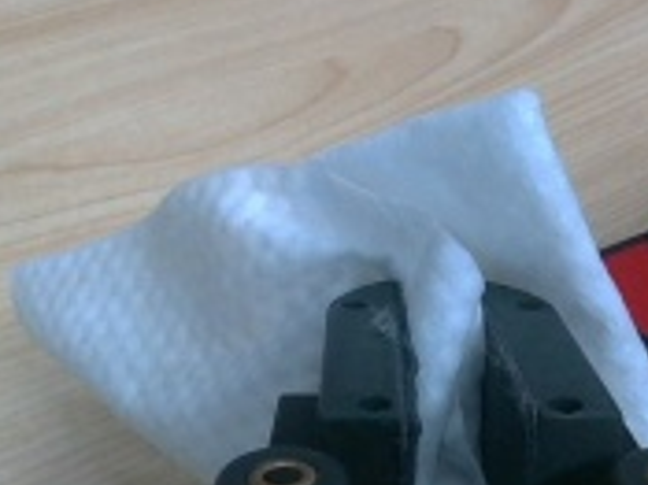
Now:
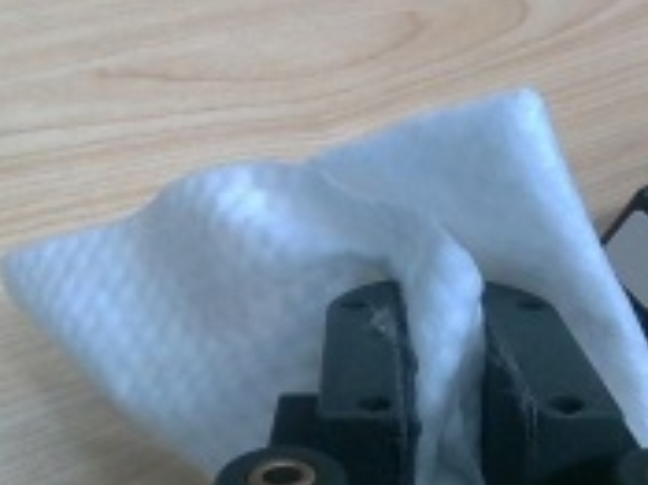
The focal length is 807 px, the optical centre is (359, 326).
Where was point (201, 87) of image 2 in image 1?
[99, 173]
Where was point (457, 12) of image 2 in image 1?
[382, 53]
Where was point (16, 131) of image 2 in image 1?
out of view
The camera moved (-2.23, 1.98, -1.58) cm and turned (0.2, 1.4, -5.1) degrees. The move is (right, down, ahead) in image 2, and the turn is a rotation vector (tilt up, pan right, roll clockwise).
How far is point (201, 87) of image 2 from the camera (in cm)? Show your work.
Same point in image 1: (99, 173)
Lens distortion: small
With the camera's turn undone = (99, 173) rotated by (-0.2, -1.4, 5.1) degrees = (92, 151)
Parallax in x = 92 - 201 = -109 px
Pixels from centre = 92 - 359 = -267 px
Depth = (focal length * move right - pixels from centre * move ahead) / parallax = (807 * (-2.23) - (-267) * (-1.58)) / (-109) = (-1799.61 - 421.86) / (-109) = -2221.47 / (-109) = 20.4 cm
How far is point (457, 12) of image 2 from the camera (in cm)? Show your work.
Same point in image 1: (382, 53)
Lens distortion: small
With the camera's turn undone = (382, 53) rotated by (-0.2, -1.4, 5.1) degrees = (386, 59)
Parallax in x = 386 - 457 = -71 px
Pixels from centre = 386 - 359 = 27 px
Depth = (focal length * move right - pixels from centre * move ahead) / parallax = (807 * (-2.23) - 27 * (-1.58)) / (-71) = (-1799.61 - (-42.66)) / (-71) = -1756.95 / (-71) = 24.7 cm
